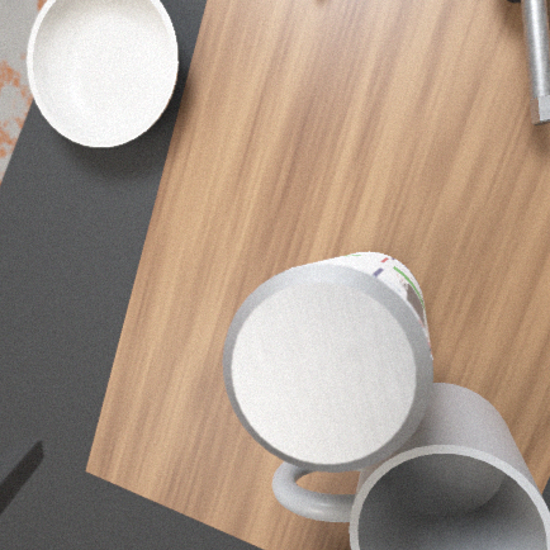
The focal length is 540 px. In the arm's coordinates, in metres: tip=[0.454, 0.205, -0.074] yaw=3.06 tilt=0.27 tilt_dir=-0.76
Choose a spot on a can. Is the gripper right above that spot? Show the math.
Can: at (331, 363)
Going straight down, the gripper lands at: (319, 412)
Error right in the picture ≈ 0.003 m
Error up in the picture ≈ 0.013 m
Picture right, in the arm's axes = (cos(yaw), sin(yaw)) = (cos(3.06), sin(3.06)) = (-0.997, 0.082)
Picture up, in the arm's axes = (-sin(yaw), cos(yaw)) = (-0.082, -0.997)
Move = error right · picture right + error up · picture up = 0.003 · (-0.997, 0.082) + 0.013 · (-0.082, -0.997) = (-0.004, -0.013) m
New position = tip + move = (0.454, 0.205) + (-0.004, -0.013) = (0.450, 0.192) m
Length of the move = √((-0.004)² + (-0.013)²) = 0.014 m
Lined up (within 0.02 m)? 0.014 < 0.02, so yes
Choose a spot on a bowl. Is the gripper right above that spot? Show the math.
Bowl: at (103, 67)
Going straight down, the gripper lands at: (319, 412)
Error right in the picture ≈ -0.135 m
Error up in the picture ≈ 0.126 m
Picture right, in the arm's axes = (cos(yaw), sin(yaw)) = (cos(3.06), sin(3.06)) = (-0.997, 0.082)
Picture up, in the arm's axes = (-sin(yaw), cos(yaw)) = (-0.082, -0.997)
Move = error right · picture right + error up · picture up = -0.135 · (-0.997, 0.082) + 0.126 · (-0.082, -0.997) = (0.124, -0.137) m
New position = tip + move = (0.454, 0.205) + (0.124, -0.137) = (0.578, 0.068) m
Length of the move = √(0.124² + (-0.137)²) = 0.185 m
Lined up (within 0.02 m)? 0.185 ≥ 0.02, so no
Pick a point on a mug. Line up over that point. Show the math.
Mug: at (444, 513)
Going straight down, the gripper lands at: (319, 412)
Error right in the picture ≈ 0.040 m
Error up in the picture ≈ -0.089 m
Picture right, in the arm's axes = (cos(yaw), sin(yaw)) = (cos(3.06), sin(3.06)) = (-0.997, 0.082)
Picture up, in the arm's axes = (-sin(yaw), cos(yaw)) = (-0.082, -0.997)
Move = error right · picture right + error up · picture up = 0.040 · (-0.997, 0.082) + (-0.089) · (-0.082, -0.997) = (-0.033, 0.092) m
New position = tip + move = (0.454, 0.205) + (-0.033, 0.092) = (0.421, 0.297) m
Length of the move = √((-0.033)² + 0.092²) = 0.098 m
Lined up before moving (within 0.02 m)? 0.098 ≥ 0.02, so no
